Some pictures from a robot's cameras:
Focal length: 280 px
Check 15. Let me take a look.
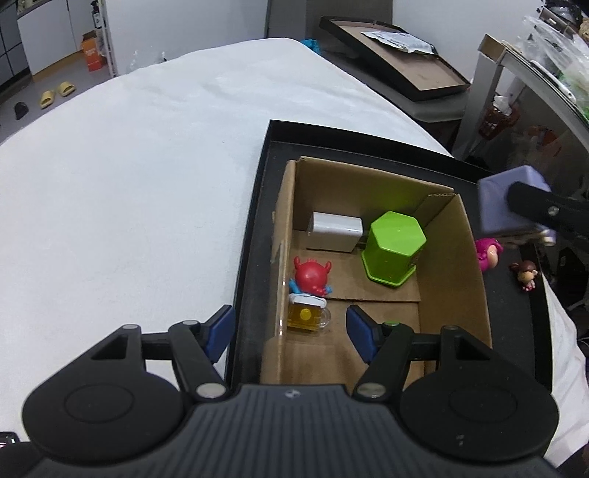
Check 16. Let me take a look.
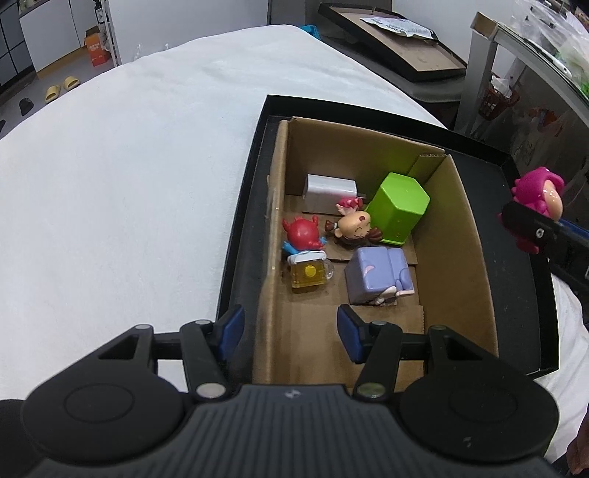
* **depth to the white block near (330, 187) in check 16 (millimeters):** 243
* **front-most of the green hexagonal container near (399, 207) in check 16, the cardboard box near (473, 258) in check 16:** cardboard box
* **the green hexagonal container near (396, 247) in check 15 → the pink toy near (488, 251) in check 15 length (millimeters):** 167
